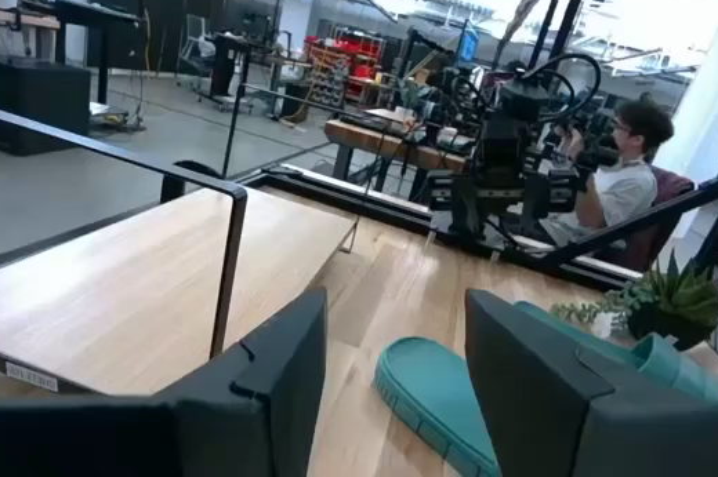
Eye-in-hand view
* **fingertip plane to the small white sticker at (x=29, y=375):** 12.3 centimeters
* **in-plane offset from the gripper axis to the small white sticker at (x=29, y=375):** left by 21.0 centimeters; down by 11.6 centimeters
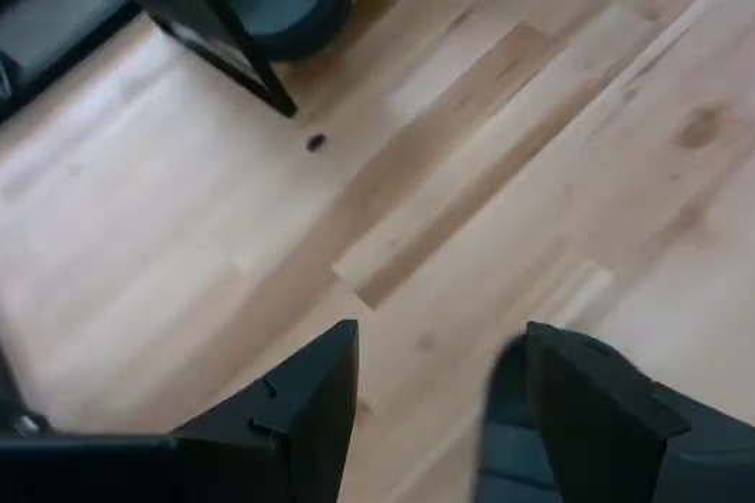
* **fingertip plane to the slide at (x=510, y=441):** 10.0 centimeters
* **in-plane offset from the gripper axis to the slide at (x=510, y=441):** right by 4.4 centimeters; down by 11.5 centimeters
